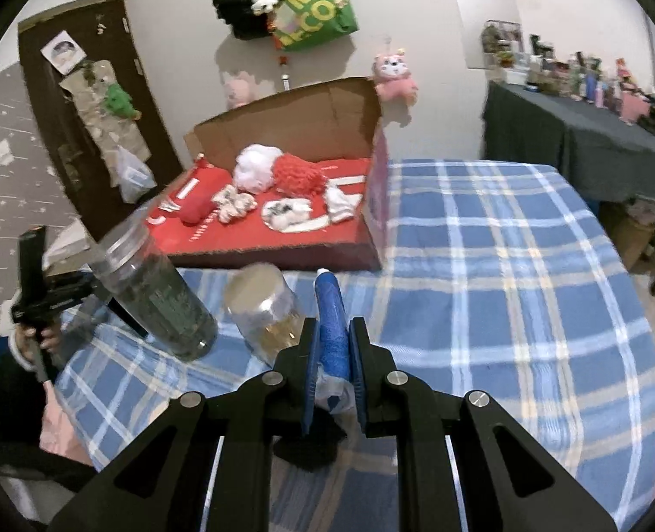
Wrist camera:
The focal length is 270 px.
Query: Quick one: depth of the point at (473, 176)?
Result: Around 31.8 cm.
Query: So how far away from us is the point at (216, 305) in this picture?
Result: Around 25.6 cm.
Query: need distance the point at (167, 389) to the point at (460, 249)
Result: Around 30.3 cm.
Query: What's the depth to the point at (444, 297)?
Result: Around 20.0 cm.
